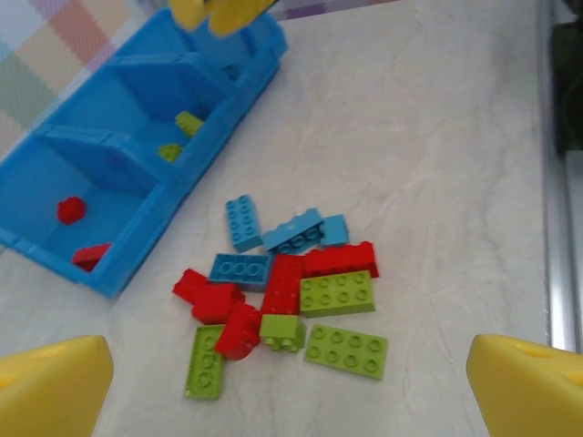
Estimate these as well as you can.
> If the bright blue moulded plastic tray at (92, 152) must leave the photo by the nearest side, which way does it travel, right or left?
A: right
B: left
B
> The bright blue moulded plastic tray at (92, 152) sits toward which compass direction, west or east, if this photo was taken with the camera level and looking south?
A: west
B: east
B
